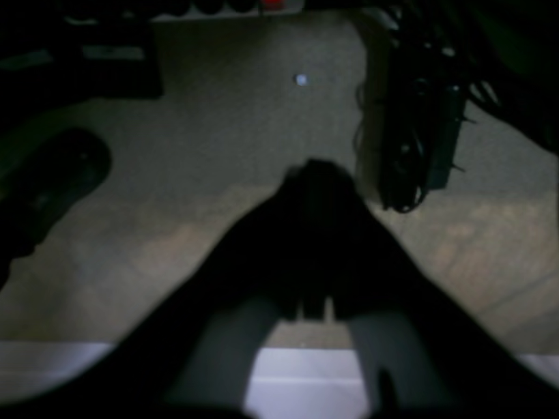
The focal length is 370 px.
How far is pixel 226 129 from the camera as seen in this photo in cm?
44.8

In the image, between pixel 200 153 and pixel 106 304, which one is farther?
pixel 106 304

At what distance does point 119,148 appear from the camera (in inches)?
18.76

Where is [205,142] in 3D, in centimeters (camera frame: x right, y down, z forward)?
(-9.0, -8.1, 46.2)

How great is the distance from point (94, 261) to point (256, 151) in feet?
1.151

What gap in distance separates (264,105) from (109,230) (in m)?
0.316

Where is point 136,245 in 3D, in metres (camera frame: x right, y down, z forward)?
(-0.218, 0.055, 0.587)

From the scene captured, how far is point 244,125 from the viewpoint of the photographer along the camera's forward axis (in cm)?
44.1

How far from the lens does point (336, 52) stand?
1.242 feet

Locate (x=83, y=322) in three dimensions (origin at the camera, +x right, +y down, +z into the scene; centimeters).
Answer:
(-37.6, 21.8, 74.1)

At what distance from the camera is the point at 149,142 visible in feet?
1.537

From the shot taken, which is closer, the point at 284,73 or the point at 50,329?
the point at 284,73

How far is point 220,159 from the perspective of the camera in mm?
475

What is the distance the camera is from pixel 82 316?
72.7 centimetres

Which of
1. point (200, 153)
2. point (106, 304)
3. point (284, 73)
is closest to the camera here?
point (284, 73)

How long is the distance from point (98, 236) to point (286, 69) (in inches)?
15.27

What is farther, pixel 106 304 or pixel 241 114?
pixel 106 304

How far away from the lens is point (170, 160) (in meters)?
0.482

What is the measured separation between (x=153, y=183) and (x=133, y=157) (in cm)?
4.4

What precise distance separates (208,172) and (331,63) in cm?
20.7

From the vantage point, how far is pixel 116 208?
54.3 centimetres

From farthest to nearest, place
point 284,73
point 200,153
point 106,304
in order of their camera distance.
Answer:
point 106,304, point 200,153, point 284,73

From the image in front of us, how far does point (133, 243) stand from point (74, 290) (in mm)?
185
